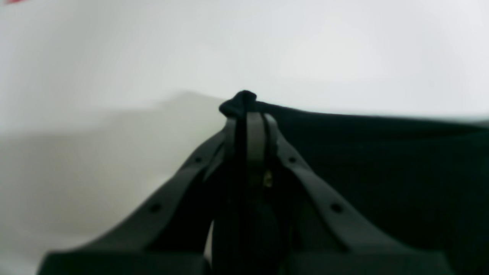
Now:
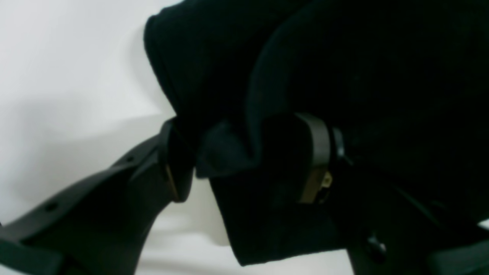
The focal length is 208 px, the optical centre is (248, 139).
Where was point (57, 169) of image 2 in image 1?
out of view
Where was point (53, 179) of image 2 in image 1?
out of view
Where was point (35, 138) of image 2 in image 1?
out of view
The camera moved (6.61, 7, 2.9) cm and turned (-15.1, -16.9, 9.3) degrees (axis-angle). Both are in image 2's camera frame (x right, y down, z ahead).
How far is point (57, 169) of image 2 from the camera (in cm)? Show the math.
Same point in image 1: out of view, so can't triangulate
Depth ≈ 17.7 cm
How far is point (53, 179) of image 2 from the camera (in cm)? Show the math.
Same point in image 1: out of view, so can't triangulate
Depth ≈ 18.3 cm
